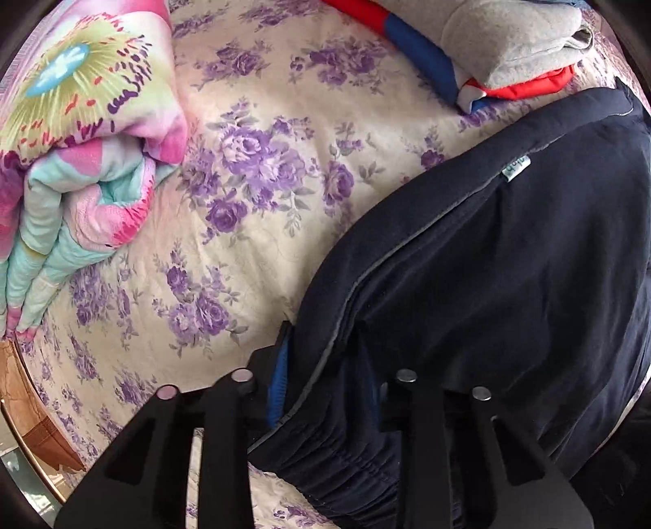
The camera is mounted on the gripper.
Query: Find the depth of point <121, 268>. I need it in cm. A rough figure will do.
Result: 15 cm
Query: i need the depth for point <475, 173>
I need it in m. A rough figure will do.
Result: 0.12 m
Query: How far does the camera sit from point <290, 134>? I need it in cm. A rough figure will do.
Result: 14 cm
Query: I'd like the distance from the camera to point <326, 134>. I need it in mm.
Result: 143 mm
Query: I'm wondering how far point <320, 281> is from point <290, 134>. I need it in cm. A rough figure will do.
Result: 10 cm
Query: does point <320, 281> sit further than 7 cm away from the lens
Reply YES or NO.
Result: YES
